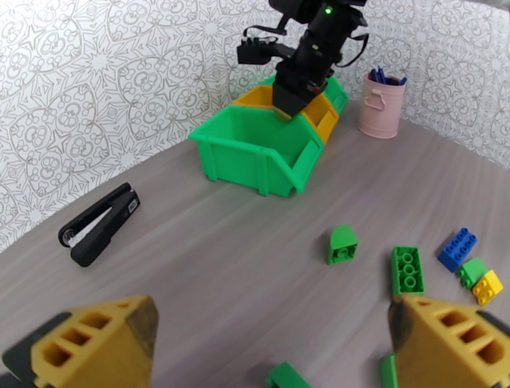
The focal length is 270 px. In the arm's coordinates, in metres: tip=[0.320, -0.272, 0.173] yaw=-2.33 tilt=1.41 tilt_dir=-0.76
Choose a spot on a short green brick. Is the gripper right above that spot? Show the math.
Short green brick: pixel (342, 241)
Spot straight below the gripper: (276, 379)
Gap right in the image ~ 0.078 m
Gap up in the image ~ 0.147 m
Image right, in the arm's axes = (cos(yaw), sin(yaw)) = (cos(-2.33), sin(-2.33)) = (-0.688, -0.725)
Image up, in the arm's axes = (-sin(yaw), cos(yaw)) = (0.725, -0.688)
Move = gap right * image right + gap up * image up = 0.078 * (-0.688, -0.725) + 0.147 * (0.725, -0.688) = (0.053, -0.158) m
Target = tip + move = (0.320, -0.272) + (0.053, -0.158) = (0.373, -0.430) m
Distance to move = sqrt(0.053**2 + (-0.158)**2) = 0.167 m
Lined up (within 0.02 m)? 0.167 >= 0.02, so no
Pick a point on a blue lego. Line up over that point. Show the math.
Blue lego: pixel (454, 253)
Spot straight below the gripper: (276, 379)
Gap right in the image ~ 0.226 m
Gap up in the image ~ 0.111 m
Image right, in the arm's axes = (cos(yaw), sin(yaw)) = (cos(-2.33), sin(-2.33)) = (-0.688, -0.725)
Image up, in the arm's axes = (-sin(yaw), cos(yaw)) = (0.725, -0.688)
Move = gap right * image right + gap up * image up = 0.226 * (-0.688, -0.725) + 0.111 * (0.725, -0.688) = (-0.075, -0.240) m
Target = tip + move = (0.320, -0.272) + (-0.075, -0.240) = (0.245, -0.512) m
Distance to move = sqrt((-0.075)**2 + (-0.240)**2) = 0.251 m
Lined up before the move (within 0.02 m)? 0.251 >= 0.02, so no
